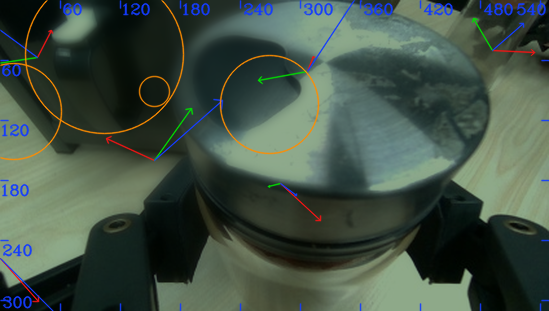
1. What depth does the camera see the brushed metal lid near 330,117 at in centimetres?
Approx. 5.6 centimeters.
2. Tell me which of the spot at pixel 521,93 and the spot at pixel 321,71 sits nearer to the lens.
The spot at pixel 321,71.
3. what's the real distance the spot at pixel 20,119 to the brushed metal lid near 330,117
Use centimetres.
Approx. 29.4 centimeters.
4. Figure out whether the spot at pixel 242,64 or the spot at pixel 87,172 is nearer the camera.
The spot at pixel 242,64.
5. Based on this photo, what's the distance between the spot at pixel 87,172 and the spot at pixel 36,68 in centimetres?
Approx. 7.8 centimeters.
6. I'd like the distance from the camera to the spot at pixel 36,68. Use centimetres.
Approx. 16.7 centimeters.
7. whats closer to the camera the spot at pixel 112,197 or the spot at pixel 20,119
The spot at pixel 112,197.
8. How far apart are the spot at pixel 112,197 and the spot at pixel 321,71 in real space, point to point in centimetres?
Approx. 19.1 centimeters.
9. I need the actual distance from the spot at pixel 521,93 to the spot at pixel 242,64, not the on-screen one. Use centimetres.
Approx. 35.8 centimeters.
